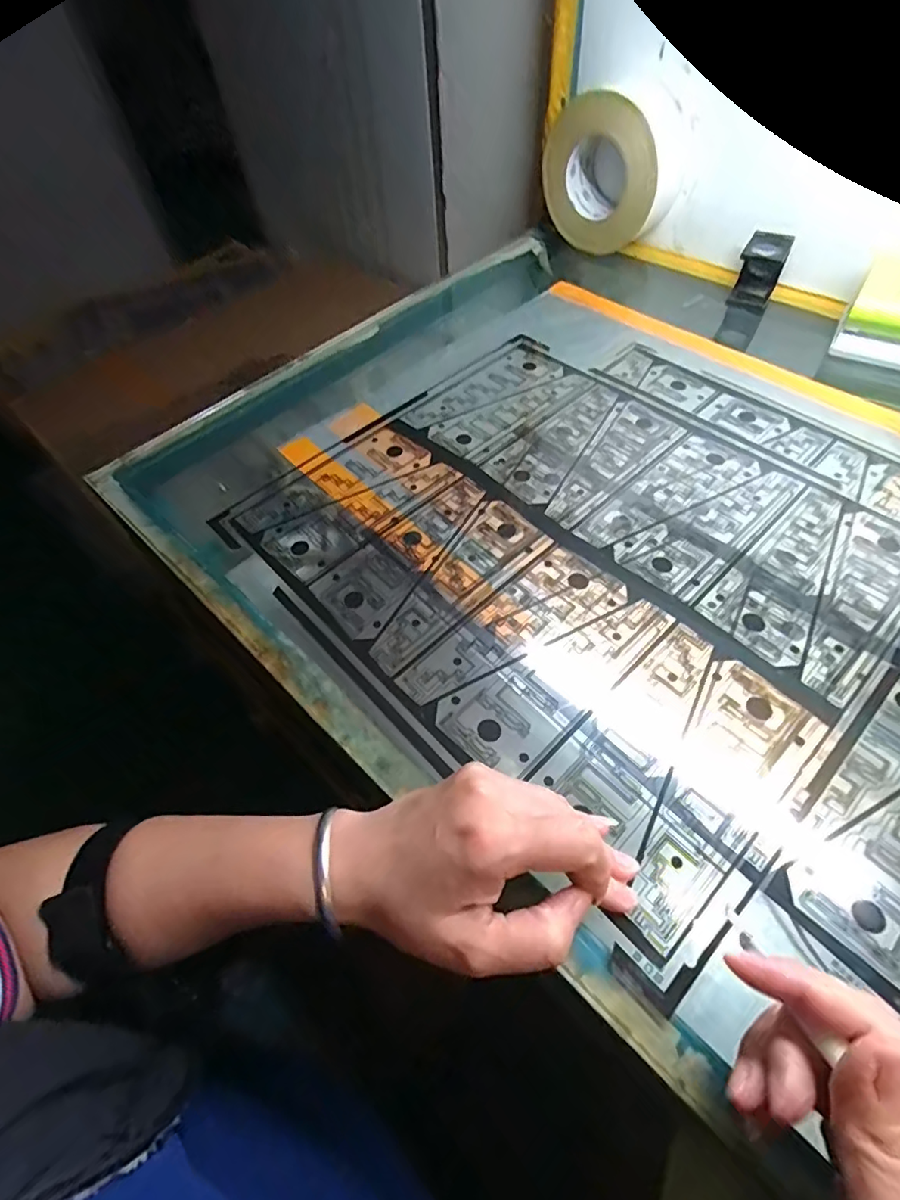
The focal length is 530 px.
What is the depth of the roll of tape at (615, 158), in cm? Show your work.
Edge pixels: (609, 88), (609, 255)
Physical size ≈ 18.2 cm
Size in the image = 255 - 88 = 167 px
Distance from the camera = focal length · physical size / size in the image = 530 · 18.2 / 167 = 57.8 cm
